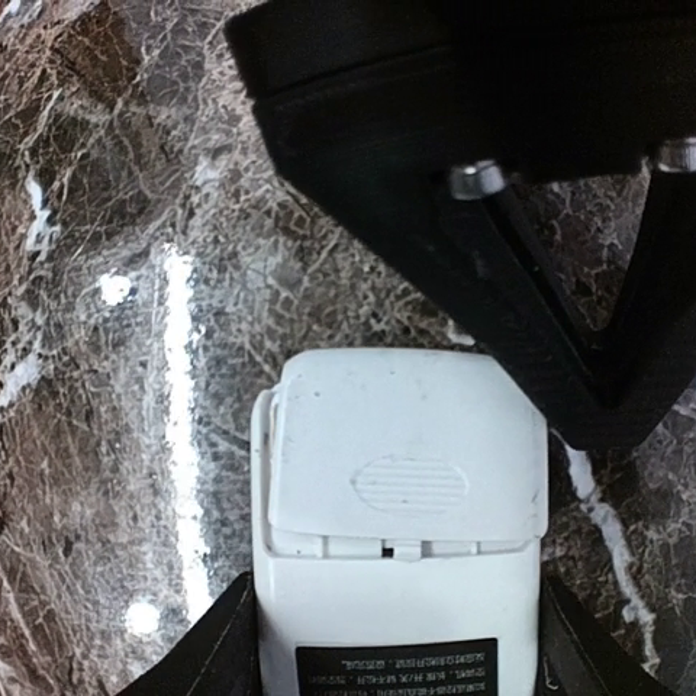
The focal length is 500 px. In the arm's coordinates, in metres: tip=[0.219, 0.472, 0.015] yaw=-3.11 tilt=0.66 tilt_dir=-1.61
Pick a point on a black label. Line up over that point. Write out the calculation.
Black label: pixel (437, 667)
Spot straight below the gripper: (401, 601)
Error right in the picture ≈ 0.006 m
Error up in the picture ≈ -0.009 m
Picture right, in the arm's axes = (cos(yaw), sin(yaw)) = (cos(-3.11), sin(-3.11)) = (-1.000, -0.032)
Picture up, in the arm's axes = (-sin(yaw), cos(yaw)) = (0.032, -1.000)
Move = error right * picture right + error up * picture up = 0.006 * (-1.000, -0.032) + (-0.009) * (0.032, -1.000) = (-0.006, 0.009) m
Target = tip + move = (0.219, 0.472) + (-0.006, 0.009) = (0.213, 0.481) m
Length of the move = sqrt((-0.006)^2 + 0.009^2) = 0.011 m
Lined up already (within 0.02 m)? 0.011 < 0.02, so yes
